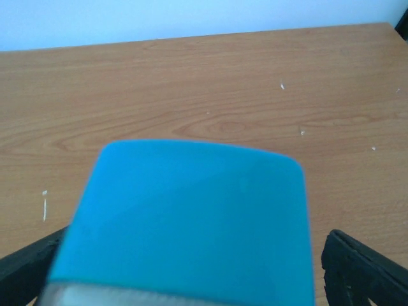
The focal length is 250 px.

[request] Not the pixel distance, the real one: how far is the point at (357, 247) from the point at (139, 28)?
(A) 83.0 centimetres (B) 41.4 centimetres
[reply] B
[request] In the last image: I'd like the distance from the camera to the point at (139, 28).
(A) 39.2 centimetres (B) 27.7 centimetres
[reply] A
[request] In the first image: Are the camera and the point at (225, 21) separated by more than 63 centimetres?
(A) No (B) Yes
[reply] A
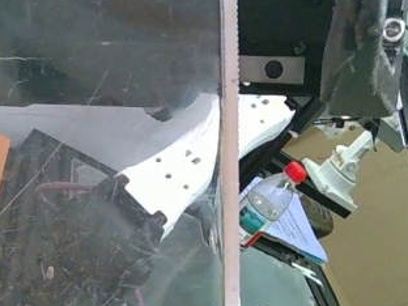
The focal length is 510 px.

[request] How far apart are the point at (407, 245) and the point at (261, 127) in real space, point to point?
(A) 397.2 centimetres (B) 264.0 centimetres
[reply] B
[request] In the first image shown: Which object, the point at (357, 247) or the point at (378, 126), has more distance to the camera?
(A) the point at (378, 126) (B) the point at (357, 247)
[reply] A
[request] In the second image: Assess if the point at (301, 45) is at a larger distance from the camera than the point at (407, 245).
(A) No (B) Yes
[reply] A
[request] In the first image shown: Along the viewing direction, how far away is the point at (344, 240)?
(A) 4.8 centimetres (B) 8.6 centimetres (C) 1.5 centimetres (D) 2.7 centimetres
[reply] B
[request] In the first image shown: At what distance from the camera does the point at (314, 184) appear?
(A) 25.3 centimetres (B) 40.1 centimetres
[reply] A
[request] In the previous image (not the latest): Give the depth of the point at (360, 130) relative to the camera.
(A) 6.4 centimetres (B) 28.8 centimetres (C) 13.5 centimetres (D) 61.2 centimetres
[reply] B
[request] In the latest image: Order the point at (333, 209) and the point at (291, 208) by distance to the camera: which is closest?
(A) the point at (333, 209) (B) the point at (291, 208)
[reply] B
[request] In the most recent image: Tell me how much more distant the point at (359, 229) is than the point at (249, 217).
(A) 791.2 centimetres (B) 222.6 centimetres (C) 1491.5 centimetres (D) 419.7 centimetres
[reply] B
